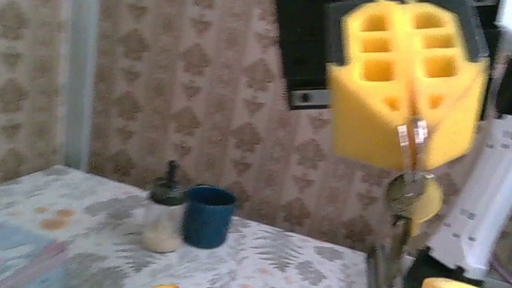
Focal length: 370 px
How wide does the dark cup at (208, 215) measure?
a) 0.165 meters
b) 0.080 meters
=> b
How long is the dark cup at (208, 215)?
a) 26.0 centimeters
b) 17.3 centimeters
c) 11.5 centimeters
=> c
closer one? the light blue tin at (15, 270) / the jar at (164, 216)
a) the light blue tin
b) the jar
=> a
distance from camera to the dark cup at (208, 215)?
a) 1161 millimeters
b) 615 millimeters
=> b
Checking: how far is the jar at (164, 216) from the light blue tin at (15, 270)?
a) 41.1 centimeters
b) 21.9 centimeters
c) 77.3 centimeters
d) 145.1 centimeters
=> b
